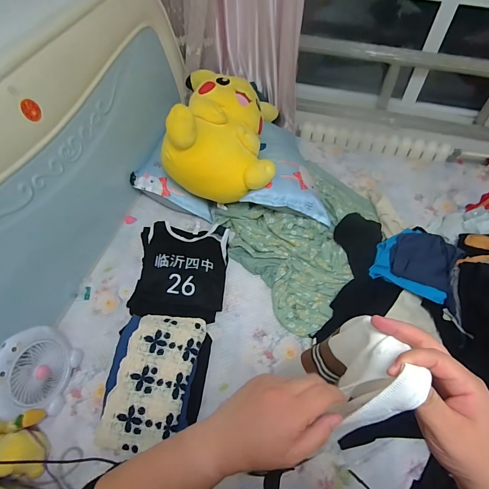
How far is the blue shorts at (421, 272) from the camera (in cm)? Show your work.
Opposite edges: (371, 265), (452, 296)
Real span: about 34.5 cm
Span in the image = sqrt((452 - 371)^2 + (296 - 265)^2) = 87 px
Focal length: about 310 px
Distance = focal length * real span / span in the image = 310 * 34.5 / 87 = 122.9 cm
